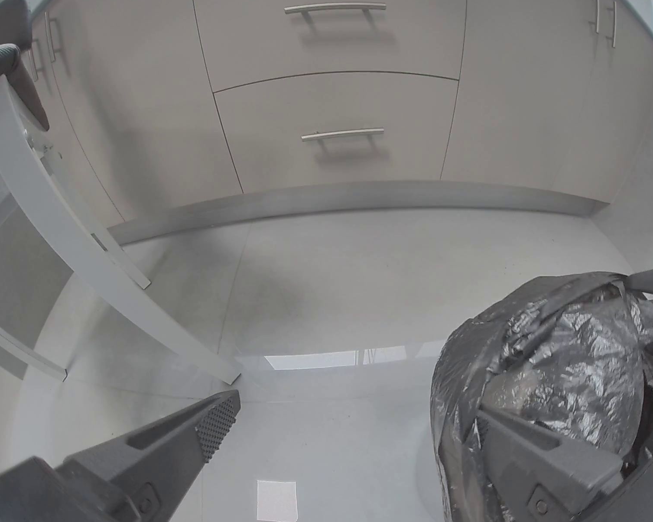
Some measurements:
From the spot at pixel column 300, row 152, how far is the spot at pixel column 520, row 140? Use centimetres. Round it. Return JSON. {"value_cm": 52}
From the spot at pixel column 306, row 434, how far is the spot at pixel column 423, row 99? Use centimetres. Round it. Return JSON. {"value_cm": 60}
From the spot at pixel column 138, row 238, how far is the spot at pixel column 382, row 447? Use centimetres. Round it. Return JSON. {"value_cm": 89}
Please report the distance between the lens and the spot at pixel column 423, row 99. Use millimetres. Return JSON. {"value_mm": 367}
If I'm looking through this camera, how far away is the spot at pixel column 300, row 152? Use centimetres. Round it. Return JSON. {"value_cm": 45}
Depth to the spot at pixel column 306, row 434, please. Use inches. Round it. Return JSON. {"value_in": 10}
